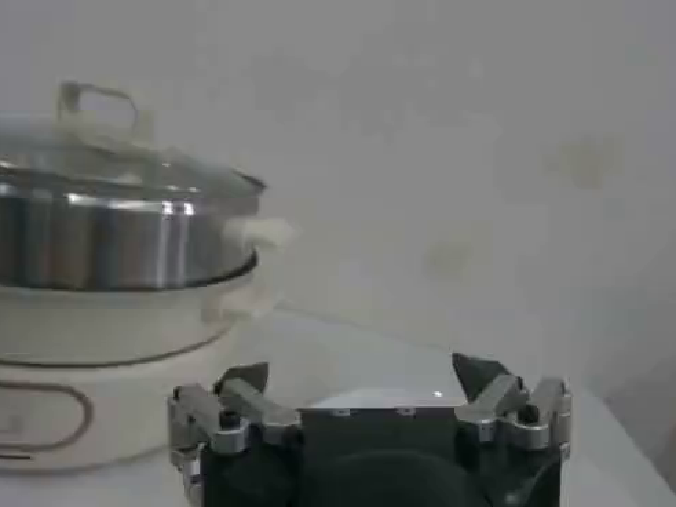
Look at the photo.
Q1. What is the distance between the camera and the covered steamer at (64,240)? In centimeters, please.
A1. 28.0

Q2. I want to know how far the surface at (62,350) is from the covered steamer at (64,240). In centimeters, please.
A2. 7.9

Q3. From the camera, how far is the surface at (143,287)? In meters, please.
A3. 0.309

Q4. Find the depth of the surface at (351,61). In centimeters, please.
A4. 64.8

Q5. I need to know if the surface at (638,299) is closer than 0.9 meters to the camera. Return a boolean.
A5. true

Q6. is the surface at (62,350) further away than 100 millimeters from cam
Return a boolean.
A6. true

